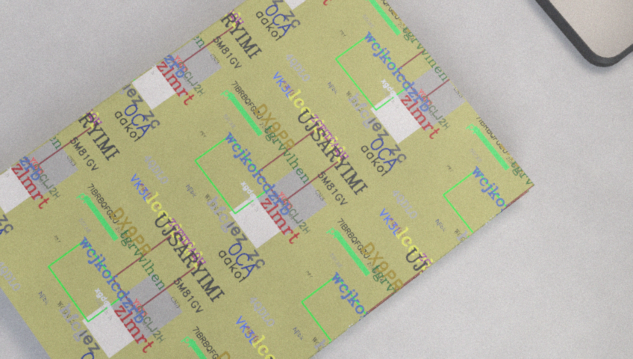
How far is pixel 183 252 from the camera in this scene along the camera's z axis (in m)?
0.47

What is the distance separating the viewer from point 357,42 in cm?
48.9

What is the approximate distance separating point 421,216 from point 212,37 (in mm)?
111

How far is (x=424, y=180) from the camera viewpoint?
477 millimetres

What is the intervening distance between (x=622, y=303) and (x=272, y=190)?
0.15 meters

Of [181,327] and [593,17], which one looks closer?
[181,327]

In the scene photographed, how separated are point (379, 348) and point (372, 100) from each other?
0.10 metres

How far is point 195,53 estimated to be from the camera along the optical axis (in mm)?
487

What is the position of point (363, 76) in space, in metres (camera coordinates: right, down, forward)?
(0.019, -0.041, 0.486)

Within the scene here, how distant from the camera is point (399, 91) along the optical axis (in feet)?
1.59

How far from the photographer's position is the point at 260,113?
1.581 feet

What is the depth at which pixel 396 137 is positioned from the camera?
48.1 cm

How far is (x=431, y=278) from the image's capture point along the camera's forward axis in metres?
0.48

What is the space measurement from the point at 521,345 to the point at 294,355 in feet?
0.30

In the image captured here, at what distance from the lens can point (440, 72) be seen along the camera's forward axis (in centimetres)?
48.7

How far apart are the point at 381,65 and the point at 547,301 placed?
115 millimetres

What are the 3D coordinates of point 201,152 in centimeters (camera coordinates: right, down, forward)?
(-4.6, -1.0, 47.8)

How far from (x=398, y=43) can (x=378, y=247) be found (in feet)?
0.28

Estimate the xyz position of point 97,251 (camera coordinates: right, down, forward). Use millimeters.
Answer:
(-85, 28, 469)
